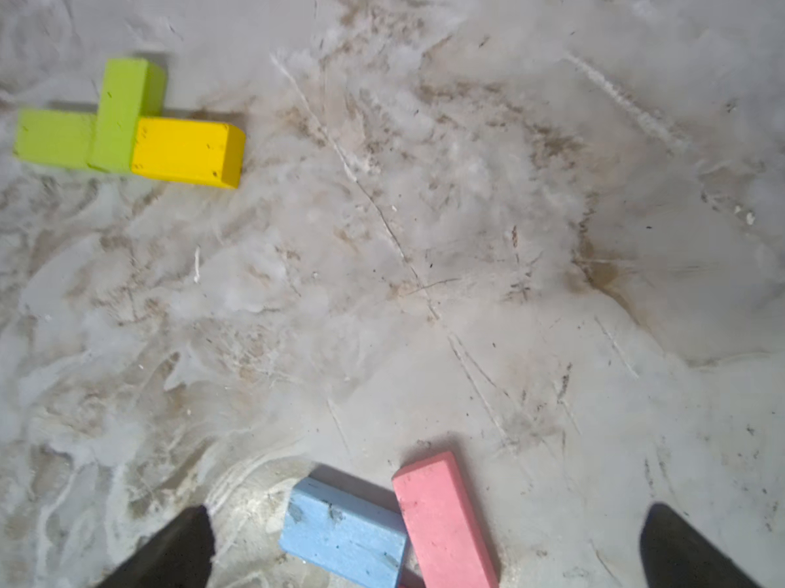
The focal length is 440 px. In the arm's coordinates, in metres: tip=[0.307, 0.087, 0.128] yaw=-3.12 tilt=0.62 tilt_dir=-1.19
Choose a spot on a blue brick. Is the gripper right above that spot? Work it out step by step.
Blue brick: at (345, 537)
Spot straight below the gripper: (490, 423)
Gap right in the image ≈ -0.066 m
Gap up in the image ≈ -0.049 m
Image right, in the arm's axes = (cos(yaw), sin(yaw)) = (cos(-3.12), sin(-3.12)) = (-1.000, -0.022)
Image up, in the arm's axes = (-sin(yaw), cos(yaw)) = (0.022, -1.000)
Move = gap right · image right + gap up · image up = -0.066 · (-1.000, -0.022) + (-0.049) · (0.022, -1.000) = (0.065, 0.050) m
Goal = tip + move = (0.307, 0.087) + (0.065, 0.050) = (0.372, 0.137) m
Length of the move = √(0.065² + 0.050²) = 0.082 m
Lined up (within 0.02 m)? 0.082 ≥ 0.02, so no
